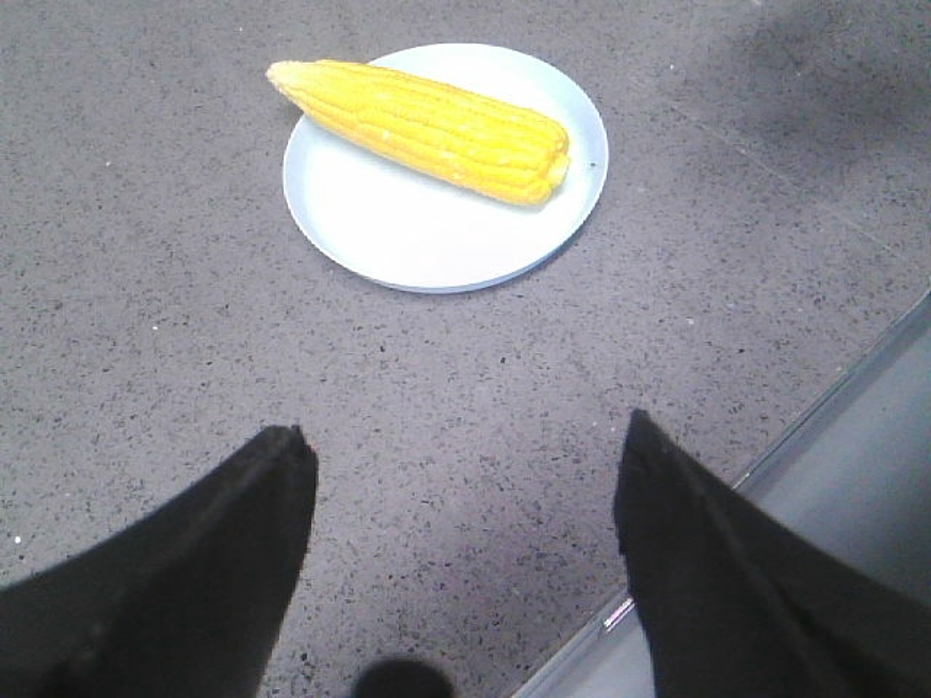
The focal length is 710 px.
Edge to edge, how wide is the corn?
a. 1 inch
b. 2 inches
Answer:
b
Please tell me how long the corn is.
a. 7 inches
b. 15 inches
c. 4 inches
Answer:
a
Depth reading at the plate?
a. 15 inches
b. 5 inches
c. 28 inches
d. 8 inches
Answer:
a
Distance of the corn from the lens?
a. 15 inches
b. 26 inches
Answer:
a
